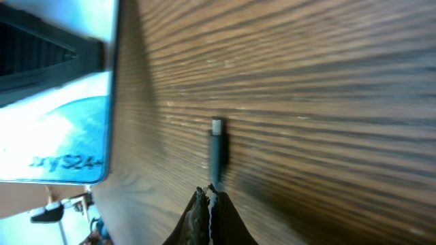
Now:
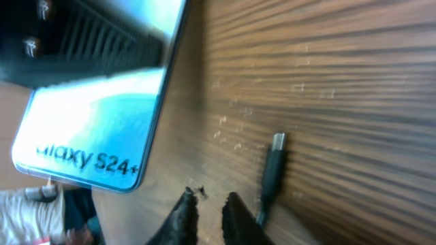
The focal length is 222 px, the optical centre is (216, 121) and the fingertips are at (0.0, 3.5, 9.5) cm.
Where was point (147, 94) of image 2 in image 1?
[99, 95]
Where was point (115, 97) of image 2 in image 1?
[70, 104]
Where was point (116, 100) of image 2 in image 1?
[71, 106]
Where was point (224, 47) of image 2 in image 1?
[157, 39]
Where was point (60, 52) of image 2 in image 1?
[7, 74]
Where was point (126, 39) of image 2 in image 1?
[66, 51]
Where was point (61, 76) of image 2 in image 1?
[16, 94]
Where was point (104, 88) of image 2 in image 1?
[57, 95]
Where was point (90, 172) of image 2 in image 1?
[60, 173]
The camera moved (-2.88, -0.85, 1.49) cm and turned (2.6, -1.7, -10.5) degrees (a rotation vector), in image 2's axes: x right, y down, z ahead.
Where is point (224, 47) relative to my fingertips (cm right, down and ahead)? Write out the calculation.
In image 1: (157, 39)
Lens distortion: small
With the camera's turn undone = (157, 39) rotated by (-2.6, 1.7, 10.5) degrees = (179, 42)
Disparity in x = 179 - 224 = -45 px
Pixels from centre = 179 - 216 = -37 px
Depth = (focal length * move right - pixels from centre * move ahead) / disparity = (222 * (-2.88) - (-37) * 1.49) / (-45) = (-639.36 - (-55.13)) / (-45) = -584.23 / (-45) = 13.0 cm
Right of the camera = (x - centre x) * depth / focal length = (224 - 216) * 13.0 / 222 = 0.5 cm
Down from the camera = (y - centre y) * depth / focal length = (47 - 121) * 13.0 / 222 = -4.3 cm
Offset = (right, down, depth) - fingertips = (0.5, -4.3, 13.0) - (0.0, 3.5, 9.5) = (0.5, -7.8, 3.5) cm
Between the fingers? no
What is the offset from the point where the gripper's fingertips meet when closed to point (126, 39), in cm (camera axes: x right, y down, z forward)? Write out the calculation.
In image 1: (66, 51)
Lens distortion: small
With the camera's turn undone = (66, 51) rotated by (-2.6, 1.7, 10.5) degrees = (91, 38)
Disparity in x = 91 - 126 = -35 px
Pixels from centre = 91 - 216 = -125 px
Depth = (focal length * move right - pixels from centre * move ahead) / disparity = (222 * (-2.88) - (-125) * 1.49) / (-35) = (-639.36 - (-186.25)) / (-35) = -453.11 / (-35) = 12.9 cm
Right of the camera = (x - centre x) * depth / focal length = (126 - 216) * 12.9 / 222 = -5.2 cm
Down from the camera = (y - centre y) * depth / focal length = (39 - 121) * 12.9 / 222 = -4.8 cm
Offset = (right, down, depth) - fingertips = (-5.2, -4.8, 12.9) - (0.0, 3.5, 9.5) = (-5.2, -8.3, 3.4) cm
Between the fingers? no
